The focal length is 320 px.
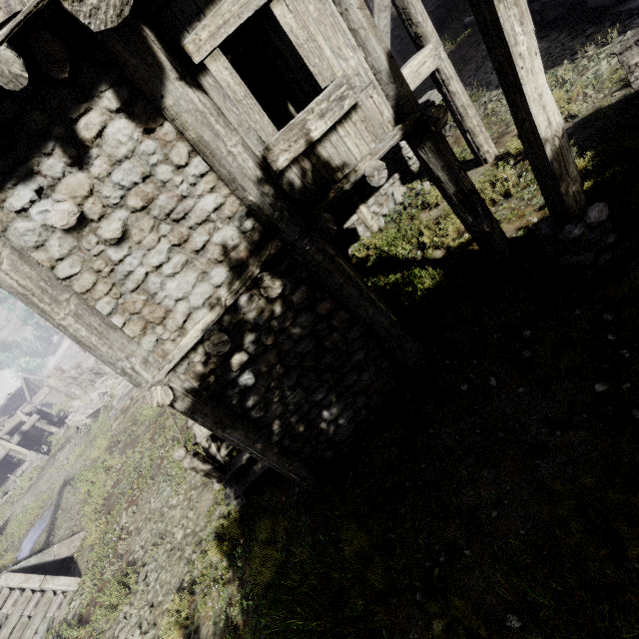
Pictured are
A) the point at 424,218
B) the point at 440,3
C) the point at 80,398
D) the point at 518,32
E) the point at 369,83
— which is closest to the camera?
the point at 518,32

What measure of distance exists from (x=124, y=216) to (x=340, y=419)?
164 inches

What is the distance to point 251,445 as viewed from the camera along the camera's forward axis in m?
4.82

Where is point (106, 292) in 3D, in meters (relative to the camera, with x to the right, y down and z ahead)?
(-2.52, -0.32, 3.78)

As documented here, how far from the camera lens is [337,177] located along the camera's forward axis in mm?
4219

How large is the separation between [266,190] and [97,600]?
1060 centimetres

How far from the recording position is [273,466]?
5152 mm

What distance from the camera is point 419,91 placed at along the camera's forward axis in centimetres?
1314

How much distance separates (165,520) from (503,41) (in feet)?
38.4

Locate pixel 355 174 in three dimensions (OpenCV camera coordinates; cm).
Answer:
(47, -188, 414)

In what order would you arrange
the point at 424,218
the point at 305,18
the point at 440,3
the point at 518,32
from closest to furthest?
the point at 518,32 → the point at 305,18 → the point at 424,218 → the point at 440,3

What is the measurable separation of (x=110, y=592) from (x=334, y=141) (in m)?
11.2

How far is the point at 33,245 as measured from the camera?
11.4ft

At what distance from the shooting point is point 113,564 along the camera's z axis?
9.09 m

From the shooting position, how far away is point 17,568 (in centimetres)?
987

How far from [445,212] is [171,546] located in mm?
10409

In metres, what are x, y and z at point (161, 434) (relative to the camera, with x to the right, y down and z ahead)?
(-6.41, 4.67, 12.95)

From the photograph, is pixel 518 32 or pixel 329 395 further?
pixel 329 395

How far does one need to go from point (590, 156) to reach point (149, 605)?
12360 mm

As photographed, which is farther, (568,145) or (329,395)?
(329,395)

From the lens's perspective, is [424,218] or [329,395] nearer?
[329,395]

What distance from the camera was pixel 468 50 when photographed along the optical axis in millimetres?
11727

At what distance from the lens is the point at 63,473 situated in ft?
60.8
